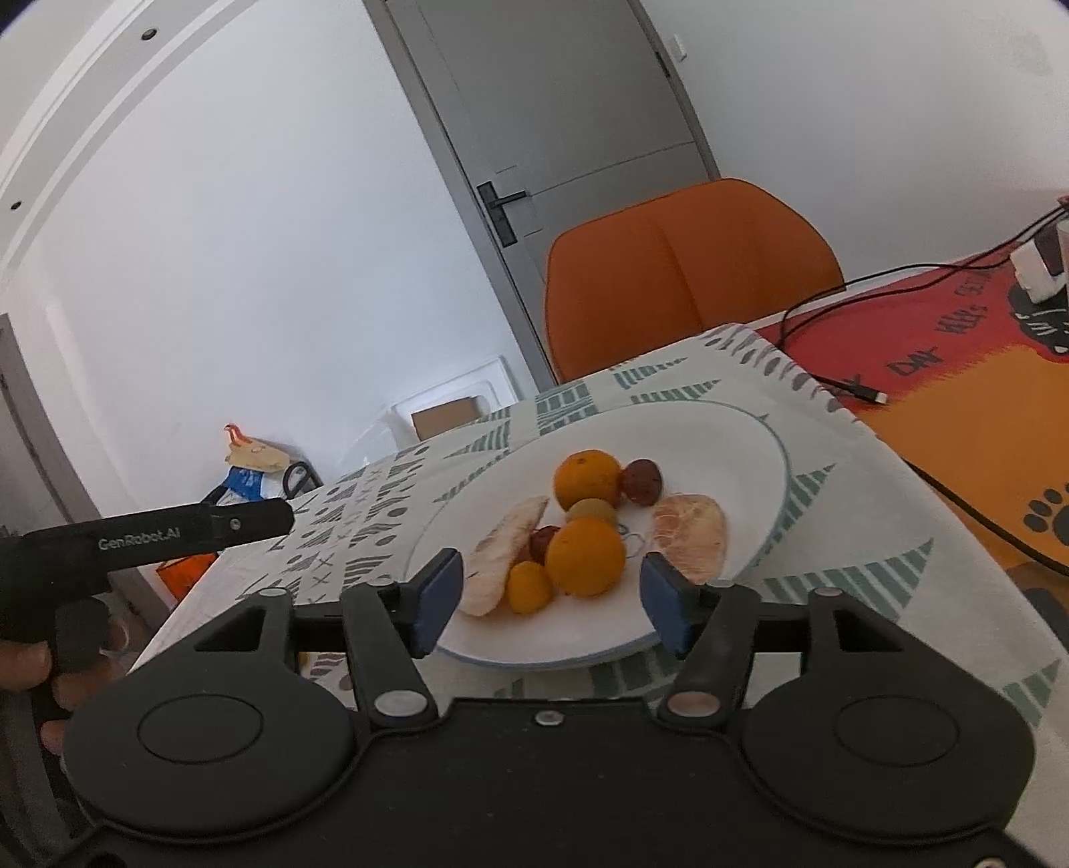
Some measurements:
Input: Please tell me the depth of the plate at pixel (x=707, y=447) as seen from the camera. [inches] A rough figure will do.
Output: ~11 inches.
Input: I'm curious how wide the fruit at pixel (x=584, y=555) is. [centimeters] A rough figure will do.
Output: ~4 centimeters.
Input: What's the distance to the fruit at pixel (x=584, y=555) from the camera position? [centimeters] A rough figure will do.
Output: ~23 centimeters.
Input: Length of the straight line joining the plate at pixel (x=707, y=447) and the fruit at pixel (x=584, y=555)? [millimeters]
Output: ~101 millimeters.
